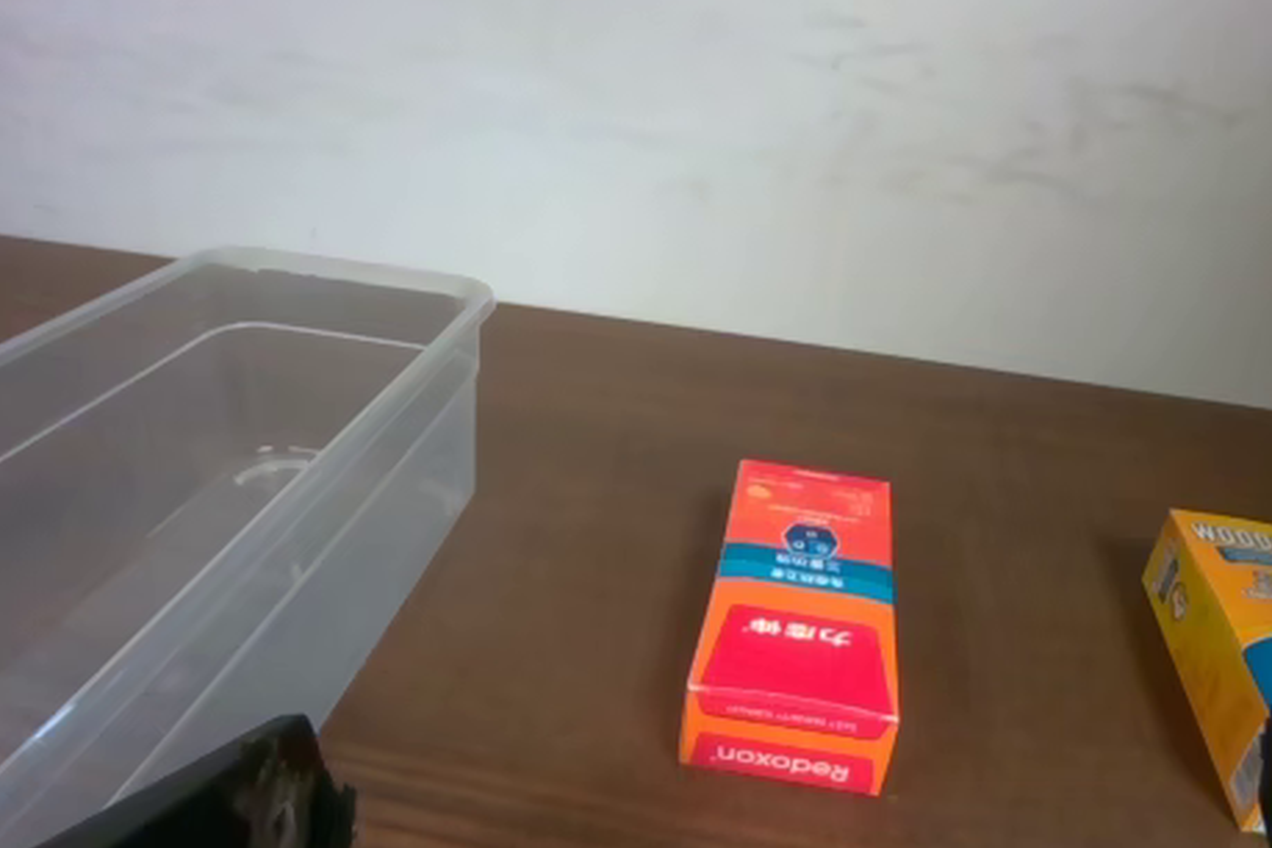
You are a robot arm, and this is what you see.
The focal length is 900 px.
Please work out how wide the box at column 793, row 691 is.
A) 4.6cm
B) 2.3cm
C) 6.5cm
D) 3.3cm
C

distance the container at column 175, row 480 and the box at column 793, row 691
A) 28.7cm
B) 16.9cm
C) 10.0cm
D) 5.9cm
A

